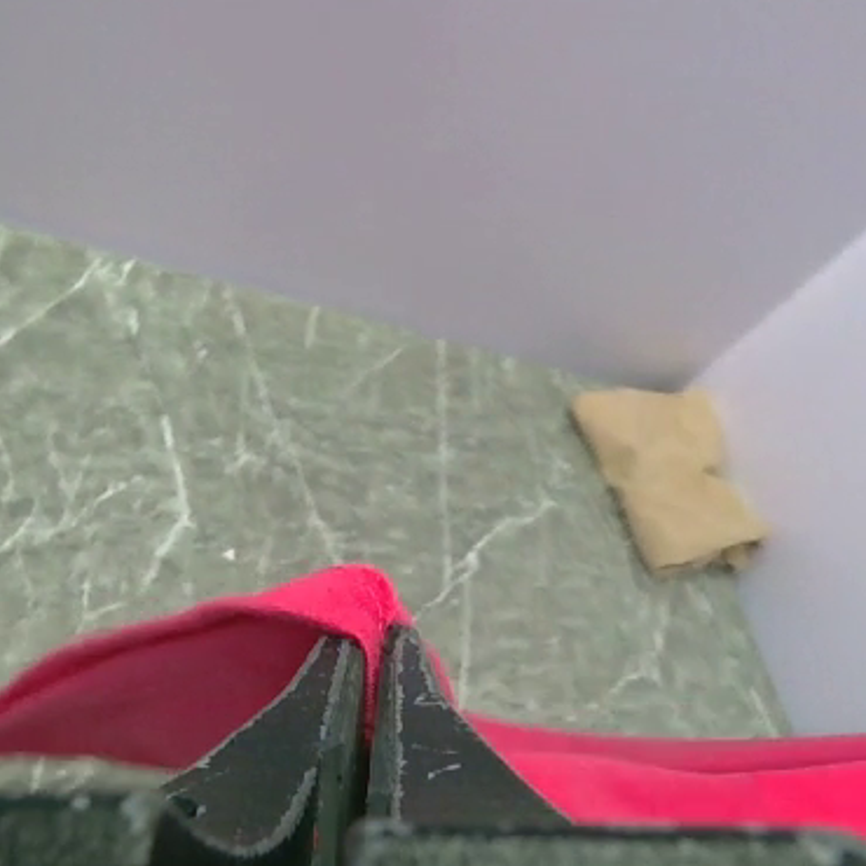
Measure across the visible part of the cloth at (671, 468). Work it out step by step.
Real size ≈ 22.4 cm
Endpoints: (632, 388), (717, 563)
Size in the image = √((717 - 632)² + (563 - 388)²) = 195 px
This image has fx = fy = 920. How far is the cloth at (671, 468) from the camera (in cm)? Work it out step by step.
Depth = focal length · real size / size in the image = 920 · 22.4 / 195 = 105.7 cm
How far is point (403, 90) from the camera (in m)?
0.709
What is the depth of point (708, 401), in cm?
111.1
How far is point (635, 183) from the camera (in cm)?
84.0
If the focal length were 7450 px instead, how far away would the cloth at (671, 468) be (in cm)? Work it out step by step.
Depth = focal length · real size / size in the image = 7450 · 22.4 / 195 = 855.8 cm
